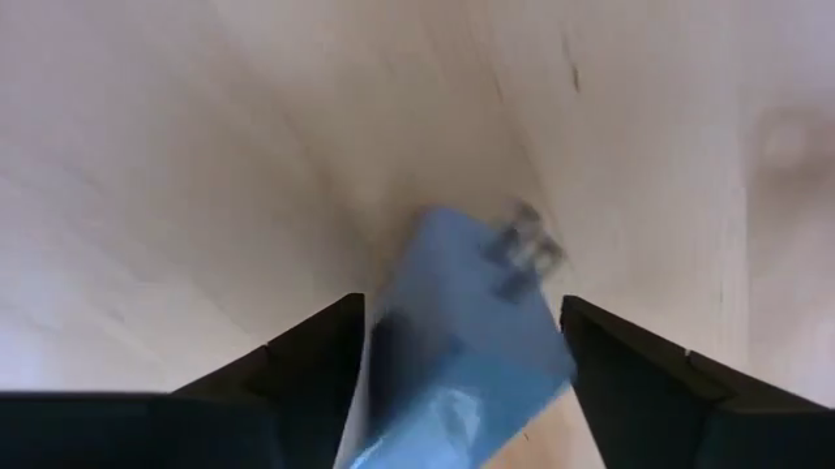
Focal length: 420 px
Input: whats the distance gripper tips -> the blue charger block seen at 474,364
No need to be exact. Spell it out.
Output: thirty-three millimetres
